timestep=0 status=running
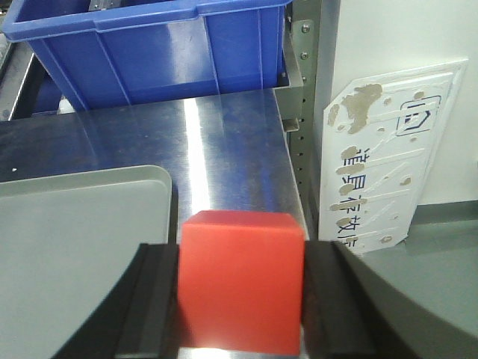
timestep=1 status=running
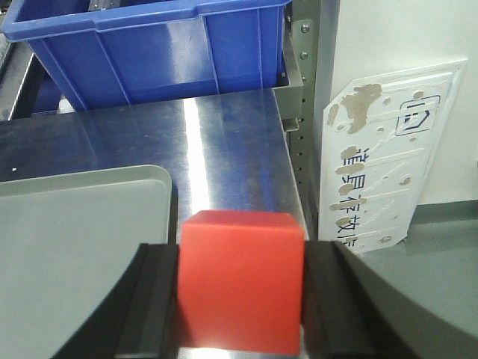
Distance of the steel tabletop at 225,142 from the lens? 18.2 in
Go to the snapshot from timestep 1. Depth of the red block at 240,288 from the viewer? 3.8 in
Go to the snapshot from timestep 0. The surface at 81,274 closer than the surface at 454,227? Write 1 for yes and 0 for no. 1
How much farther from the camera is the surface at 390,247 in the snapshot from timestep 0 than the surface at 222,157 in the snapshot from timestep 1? 29.5 in
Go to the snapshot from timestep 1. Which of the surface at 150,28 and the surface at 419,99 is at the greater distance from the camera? The surface at 419,99
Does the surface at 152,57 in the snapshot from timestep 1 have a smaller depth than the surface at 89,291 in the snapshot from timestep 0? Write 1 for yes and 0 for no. 0
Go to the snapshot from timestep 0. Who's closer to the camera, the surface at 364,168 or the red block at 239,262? The red block at 239,262
